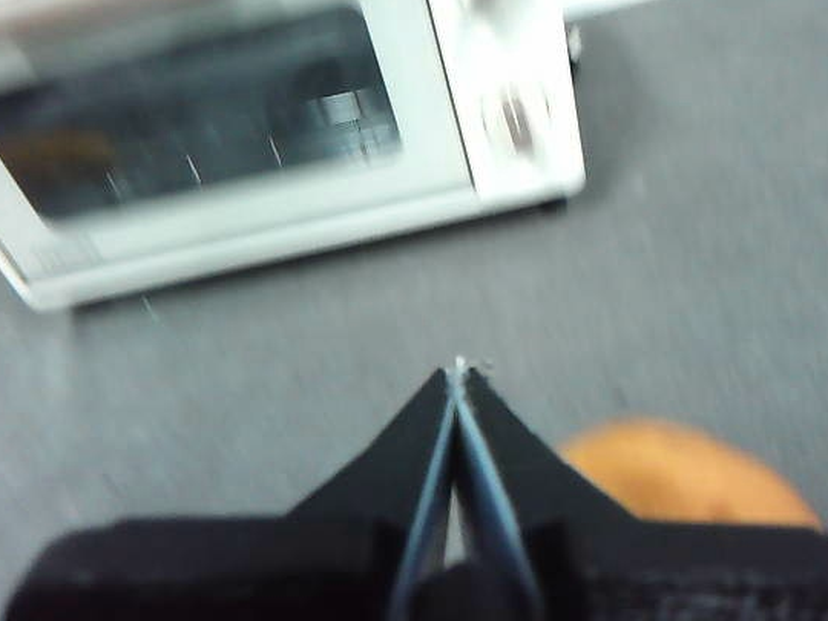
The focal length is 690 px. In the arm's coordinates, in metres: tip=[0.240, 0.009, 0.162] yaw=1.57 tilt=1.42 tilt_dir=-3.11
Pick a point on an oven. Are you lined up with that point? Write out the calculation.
Oven: pixel (264, 100)
Spot straight below the gripper: below the picture
Gap right in the picture: about -0.106 m
Gap up in the picture: about 0.254 m
Picture right, in the arm's axes = (cos(yaw), sin(yaw)) = (cos(1.57), sin(1.57)) = (0.001, 1.000)
Picture up, in the arm's axes = (-sin(yaw), cos(yaw)) = (-1.000, 0.001)
Move = gap right * picture right + gap up * picture up = -0.106 * (0.001, 1.000) + 0.254 * (-1.000, 0.001) = (-0.254, -0.106) m
Target = tip + move = (0.240, 0.009) + (-0.254, -0.106) = (-0.014, -0.097) m
Distance to move = sqrt((-0.254)^2 + (-0.106)^2) = 0.275 m
Lined up (within 0.02 m)? 0.275 >= 0.02, so no
